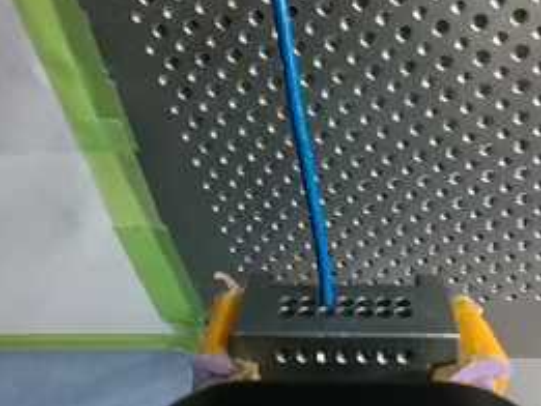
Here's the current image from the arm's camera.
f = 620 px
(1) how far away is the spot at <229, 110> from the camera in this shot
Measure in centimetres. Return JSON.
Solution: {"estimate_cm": 40}
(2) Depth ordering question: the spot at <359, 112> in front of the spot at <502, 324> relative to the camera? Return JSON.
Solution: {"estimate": true}
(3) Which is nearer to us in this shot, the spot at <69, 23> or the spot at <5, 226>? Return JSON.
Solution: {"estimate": "spot at <69, 23>"}
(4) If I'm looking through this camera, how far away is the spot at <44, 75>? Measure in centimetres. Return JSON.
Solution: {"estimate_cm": 42}
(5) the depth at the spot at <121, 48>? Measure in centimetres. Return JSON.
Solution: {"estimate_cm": 39}
